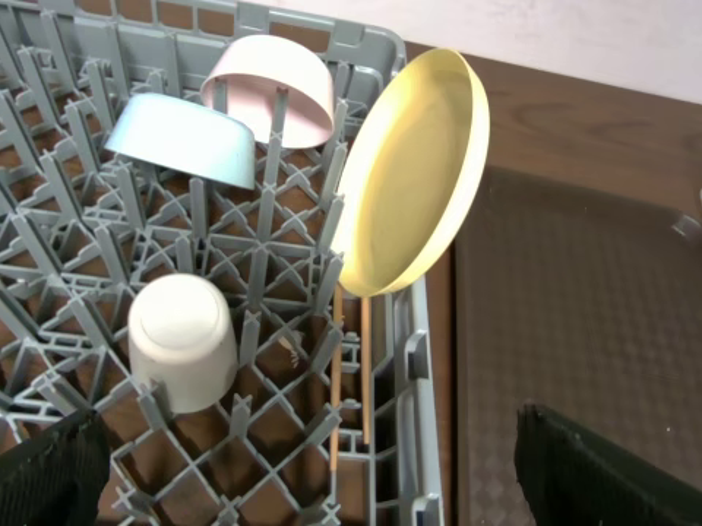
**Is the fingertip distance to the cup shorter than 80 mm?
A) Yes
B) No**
B

